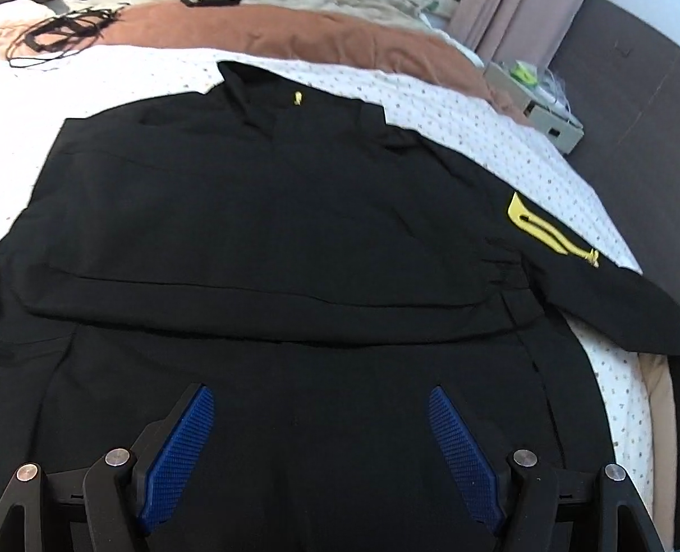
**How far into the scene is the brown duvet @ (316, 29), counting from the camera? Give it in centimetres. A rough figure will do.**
52

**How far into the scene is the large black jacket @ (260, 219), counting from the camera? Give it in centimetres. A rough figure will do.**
28

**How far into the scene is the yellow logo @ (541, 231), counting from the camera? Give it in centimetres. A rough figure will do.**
43

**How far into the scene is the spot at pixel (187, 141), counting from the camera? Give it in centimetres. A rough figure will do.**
32

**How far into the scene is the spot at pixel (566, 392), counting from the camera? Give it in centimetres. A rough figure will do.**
26

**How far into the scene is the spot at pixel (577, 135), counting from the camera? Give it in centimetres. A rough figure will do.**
127

